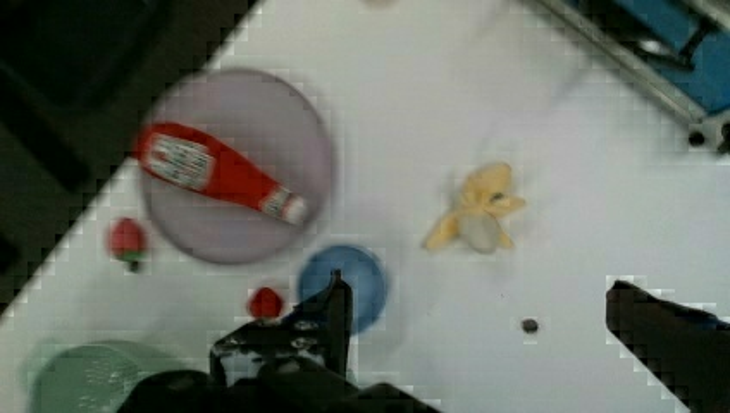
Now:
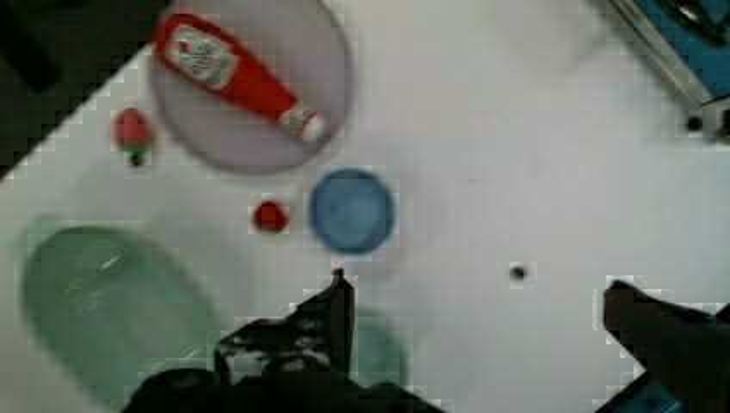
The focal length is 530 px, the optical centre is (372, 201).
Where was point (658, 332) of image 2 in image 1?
on the gripper
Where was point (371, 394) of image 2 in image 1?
on the gripper
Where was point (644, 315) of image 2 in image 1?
on the gripper
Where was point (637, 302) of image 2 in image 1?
on the gripper
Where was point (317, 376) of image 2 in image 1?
on the gripper
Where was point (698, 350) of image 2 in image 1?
on the gripper
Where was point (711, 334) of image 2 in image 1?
on the gripper
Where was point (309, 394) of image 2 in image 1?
on the gripper
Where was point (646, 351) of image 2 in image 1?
on the gripper
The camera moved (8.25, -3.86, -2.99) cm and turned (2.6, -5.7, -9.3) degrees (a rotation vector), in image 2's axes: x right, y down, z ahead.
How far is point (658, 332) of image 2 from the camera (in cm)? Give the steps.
Match in image 1: it moves with the camera, so can't triangulate
Depth by eye ≈ 13.7 cm
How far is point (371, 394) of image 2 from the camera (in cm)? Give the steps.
Match in image 1: it moves with the camera, so can't triangulate
Depth by eye ≈ 8.4 cm
